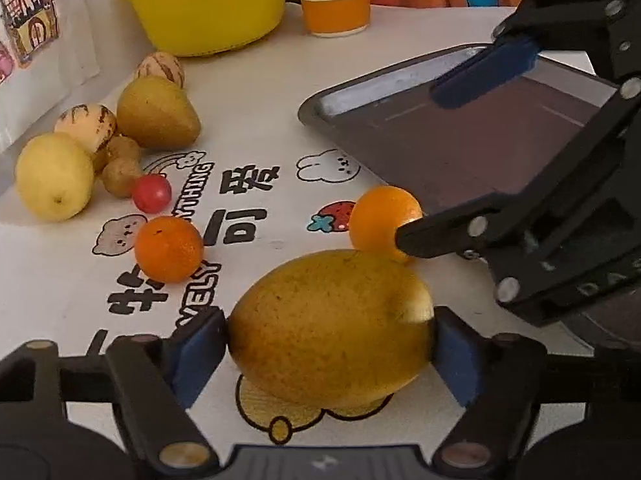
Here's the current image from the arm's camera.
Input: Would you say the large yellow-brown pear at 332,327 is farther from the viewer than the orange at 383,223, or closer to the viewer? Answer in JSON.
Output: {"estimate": "closer"}
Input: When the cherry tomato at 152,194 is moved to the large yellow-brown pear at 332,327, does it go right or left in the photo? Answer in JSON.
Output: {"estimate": "right"}
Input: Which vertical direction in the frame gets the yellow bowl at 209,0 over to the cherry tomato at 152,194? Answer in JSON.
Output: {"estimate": "down"}
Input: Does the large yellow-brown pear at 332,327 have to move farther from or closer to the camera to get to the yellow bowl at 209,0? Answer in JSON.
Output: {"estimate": "farther"}
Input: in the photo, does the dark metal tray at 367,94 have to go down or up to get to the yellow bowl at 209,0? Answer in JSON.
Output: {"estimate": "up"}
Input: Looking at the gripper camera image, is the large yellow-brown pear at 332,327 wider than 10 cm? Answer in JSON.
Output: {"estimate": false}
